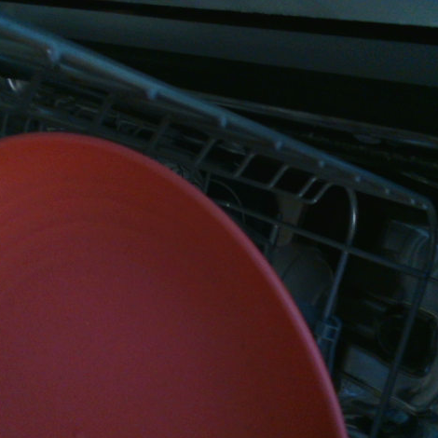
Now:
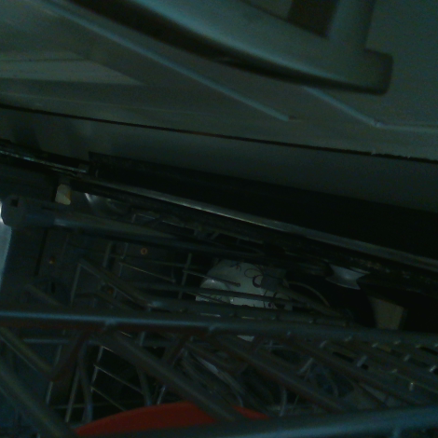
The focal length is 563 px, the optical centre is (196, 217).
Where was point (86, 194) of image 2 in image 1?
[9, 80]
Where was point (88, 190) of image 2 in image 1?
[13, 74]
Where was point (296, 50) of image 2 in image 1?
out of view
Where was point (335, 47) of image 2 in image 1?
out of view
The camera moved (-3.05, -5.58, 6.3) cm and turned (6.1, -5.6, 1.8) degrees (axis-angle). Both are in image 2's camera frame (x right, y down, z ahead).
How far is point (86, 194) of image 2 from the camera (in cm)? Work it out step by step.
In image 1: (9, 80)
Lens distortion: small
Without the rotation = (9, 80) rotated by (-6.1, 5.6, -1.8) degrees = (68, 150)
Shift in y = 150 − 194 = -44 px
Pixels from centre = 150 − 217 = -67 px
Depth = (focal length × move down − pixels from centre × move ahead) / shift = (563 × (-5.58) − (-67) × 6.3) / (-44) = (-3141.54 − (-422.1)) / (-44) = -2719.44 / (-44) = 61.8 cm
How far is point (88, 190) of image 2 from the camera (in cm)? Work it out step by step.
In image 1: (13, 74)
Lens distortion: small
Without the rotation = (13, 74) rotated by (-6.1, 5.6, -1.8) degrees = (72, 144)
Shift in y = 144 − 190 = -46 px
Pixels from centre = 144 − 217 = -73 px
Depth = (focal length × move down − pixels from centre × move ahead) / shift = (563 × (-5.58) − (-73) × 6.3) / (-46) = (-3141.54 − (-459.9)) / (-46) = -2681.64 / (-46) = 58.3 cm
